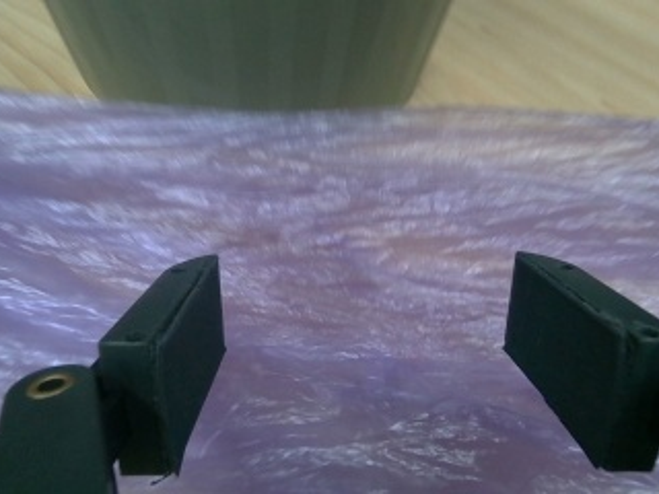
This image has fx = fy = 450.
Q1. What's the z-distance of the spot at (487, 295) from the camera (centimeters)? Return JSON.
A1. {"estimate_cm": 14.7}

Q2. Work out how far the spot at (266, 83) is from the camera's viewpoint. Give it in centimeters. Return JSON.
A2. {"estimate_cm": 15.7}

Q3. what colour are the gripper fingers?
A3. The gripper fingers are black, or a very dark green-black.

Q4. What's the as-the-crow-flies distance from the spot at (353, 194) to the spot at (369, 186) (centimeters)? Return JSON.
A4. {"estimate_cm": 0.8}

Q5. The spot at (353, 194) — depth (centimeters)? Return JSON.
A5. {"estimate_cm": 16.6}

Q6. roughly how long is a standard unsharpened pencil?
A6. A standard unsharpened pencil is about 19 cm long.

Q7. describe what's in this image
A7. Two dark gripper jaws are over a crinkled, shiny, see-through purplish sheet, with the lower part of a ribbed container on a light wood-grain surface behind it.

